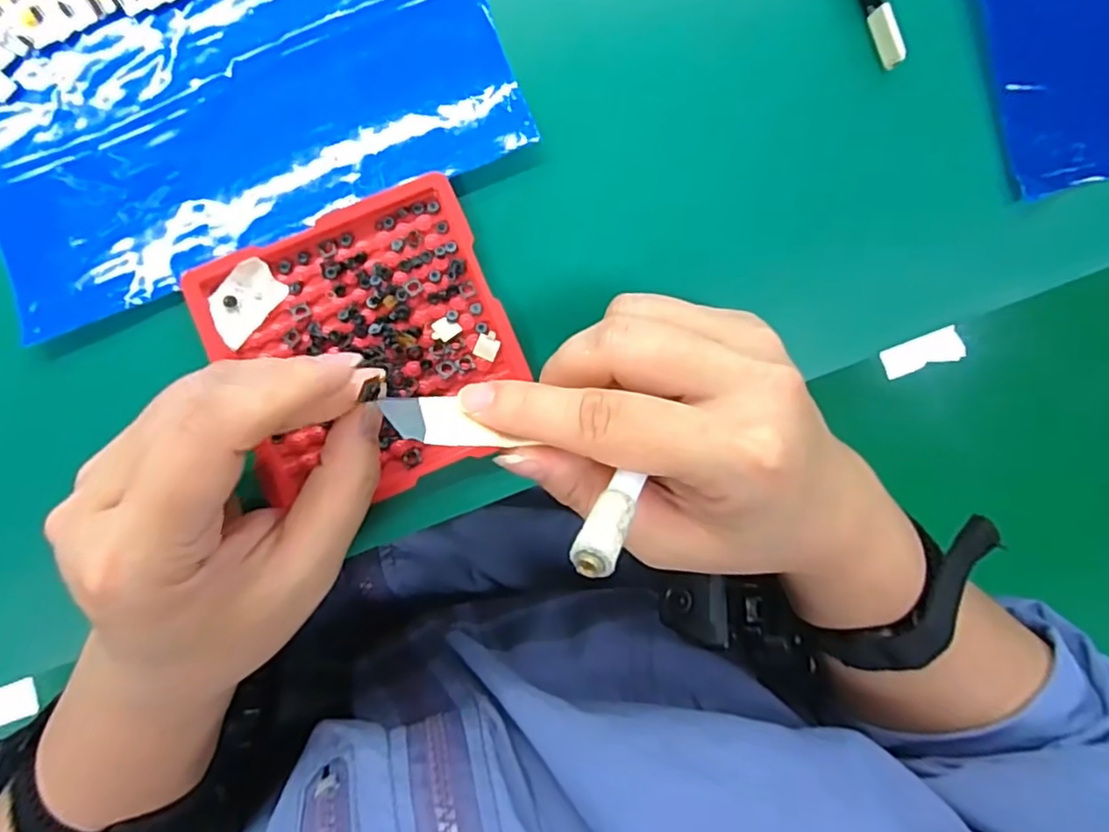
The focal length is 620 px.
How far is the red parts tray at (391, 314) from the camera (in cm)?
22.2
